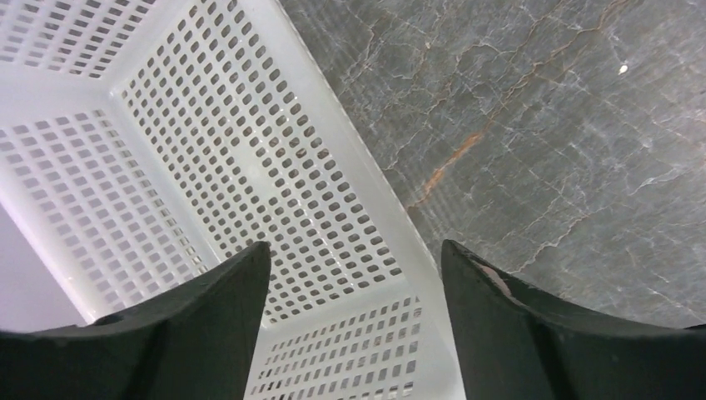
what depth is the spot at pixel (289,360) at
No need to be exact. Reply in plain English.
It's about 27 centimeters away.

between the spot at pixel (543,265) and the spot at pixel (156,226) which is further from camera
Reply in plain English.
The spot at pixel (156,226) is further away.

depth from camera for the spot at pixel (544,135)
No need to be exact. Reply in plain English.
The depth is 21 centimeters.

